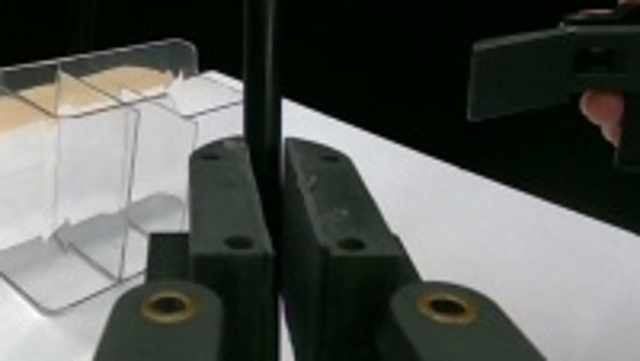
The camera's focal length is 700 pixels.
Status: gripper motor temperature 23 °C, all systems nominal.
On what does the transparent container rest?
The transparent container rests on the white surface.
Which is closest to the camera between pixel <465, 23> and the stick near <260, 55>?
The stick near <260, 55>
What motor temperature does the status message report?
23 °C
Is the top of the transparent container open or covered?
It appears open.
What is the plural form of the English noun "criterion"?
Criteria
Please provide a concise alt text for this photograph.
Dark gripper jaws around a thin dark rod above a white surface, with a clear divided container to the left.
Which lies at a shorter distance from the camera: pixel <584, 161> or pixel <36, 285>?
Pixel <36, 285>
